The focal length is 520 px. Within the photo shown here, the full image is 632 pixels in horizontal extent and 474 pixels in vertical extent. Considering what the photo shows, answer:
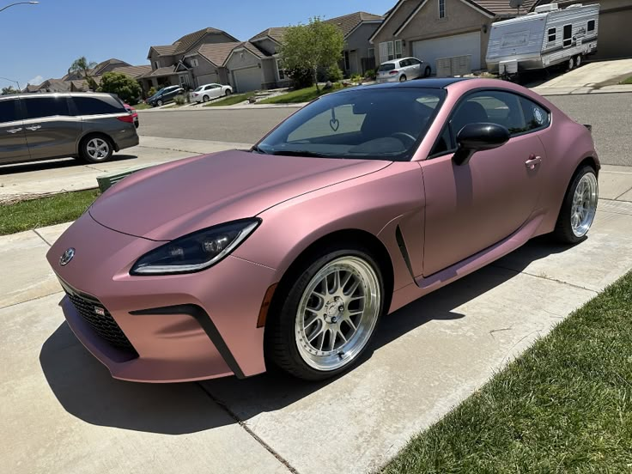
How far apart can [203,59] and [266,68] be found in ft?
40.5

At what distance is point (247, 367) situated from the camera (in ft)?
7.92

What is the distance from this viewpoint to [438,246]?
310 centimetres

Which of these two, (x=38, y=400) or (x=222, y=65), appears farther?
(x=222, y=65)

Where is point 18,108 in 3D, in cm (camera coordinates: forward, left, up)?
(1060, 604, 261)

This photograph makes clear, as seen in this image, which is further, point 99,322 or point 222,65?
point 222,65

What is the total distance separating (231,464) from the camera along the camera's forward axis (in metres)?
2.23

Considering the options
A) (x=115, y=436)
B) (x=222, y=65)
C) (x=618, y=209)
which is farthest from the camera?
(x=222, y=65)

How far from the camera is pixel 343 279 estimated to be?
272 cm

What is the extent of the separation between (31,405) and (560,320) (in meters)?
3.05

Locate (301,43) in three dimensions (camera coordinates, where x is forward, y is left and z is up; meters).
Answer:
(35.88, 0.97, 13.30)

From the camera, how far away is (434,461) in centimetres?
212

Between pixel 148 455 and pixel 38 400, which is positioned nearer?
pixel 148 455

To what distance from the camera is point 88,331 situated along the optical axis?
2.74 metres

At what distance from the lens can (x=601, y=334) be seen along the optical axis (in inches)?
116

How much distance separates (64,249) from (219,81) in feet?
192

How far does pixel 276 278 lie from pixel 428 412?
97 cm

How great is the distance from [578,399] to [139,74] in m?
82.1

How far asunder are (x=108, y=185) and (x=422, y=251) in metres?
4.75

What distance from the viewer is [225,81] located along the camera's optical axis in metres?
57.8

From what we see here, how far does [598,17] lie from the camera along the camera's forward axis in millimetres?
27281

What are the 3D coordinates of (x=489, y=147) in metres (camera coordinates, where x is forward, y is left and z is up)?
(3.09, -1.02, 0.53)

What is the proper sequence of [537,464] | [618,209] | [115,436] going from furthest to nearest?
[618,209] → [115,436] → [537,464]
